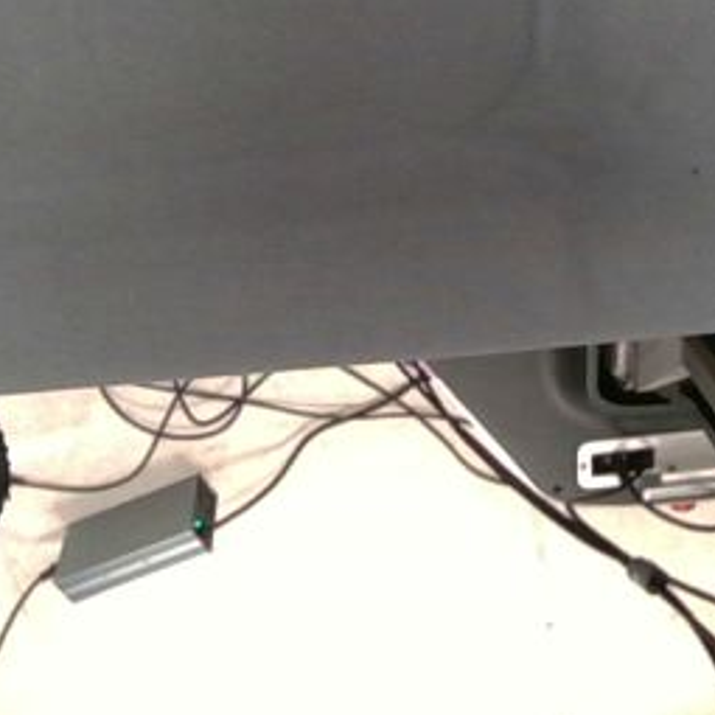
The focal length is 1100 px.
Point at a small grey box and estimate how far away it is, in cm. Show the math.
Pixel: (161, 525)
Endpoints: (56, 568), (213, 508)
Size in the image = √((213 − 56)² + (568 − 508)²) = 168 px
True size ≈ 21.9 cm
Distance = focal length × true size ÷ size in the image = 1100 × 21.9 ÷ 168 = 143.4 cm
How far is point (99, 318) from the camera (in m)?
0.225
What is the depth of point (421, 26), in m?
0.198
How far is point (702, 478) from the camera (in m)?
1.012
